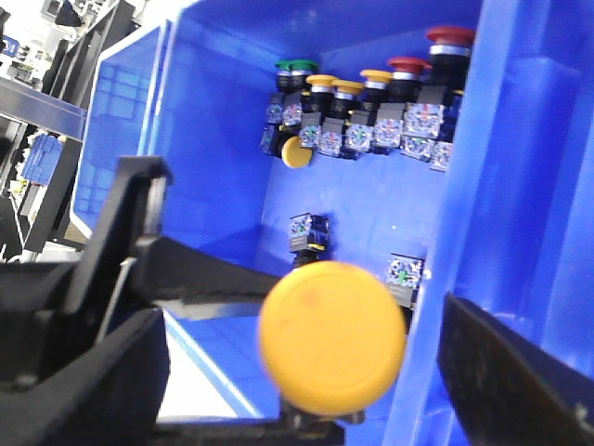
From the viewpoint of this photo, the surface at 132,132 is 91.7 cm away.
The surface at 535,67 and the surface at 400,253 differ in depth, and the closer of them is the surface at 535,67.
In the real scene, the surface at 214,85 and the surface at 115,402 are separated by 48.9 cm, point to point.
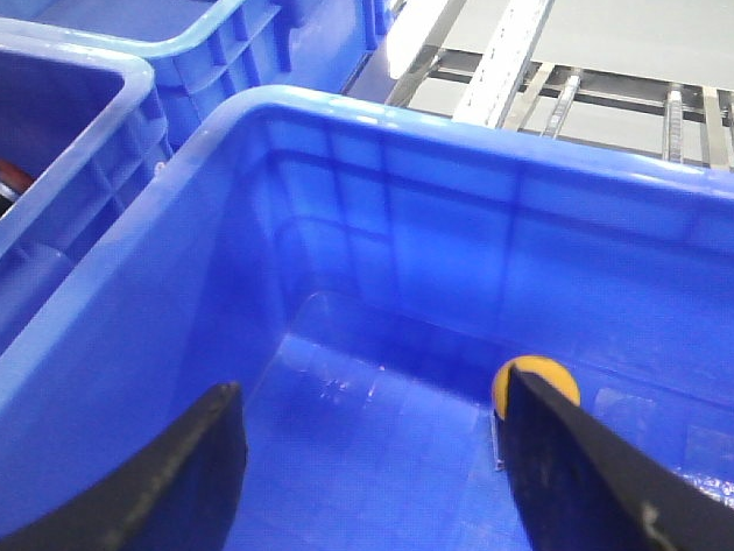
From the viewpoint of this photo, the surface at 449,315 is 34.9 cm away.
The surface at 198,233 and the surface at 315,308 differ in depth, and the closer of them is the surface at 198,233.
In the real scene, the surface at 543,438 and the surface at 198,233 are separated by 20.1 cm, point to point.
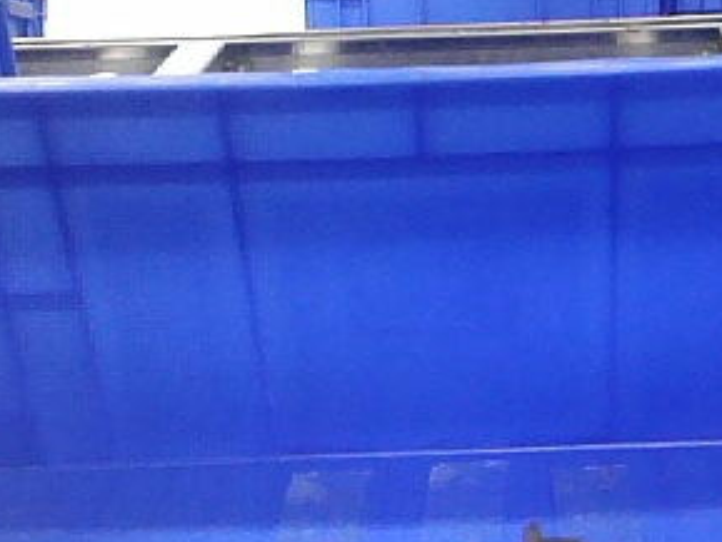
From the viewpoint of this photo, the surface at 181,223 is 45.1 cm away.
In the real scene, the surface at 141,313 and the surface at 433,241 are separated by 11.3 cm, point to point.
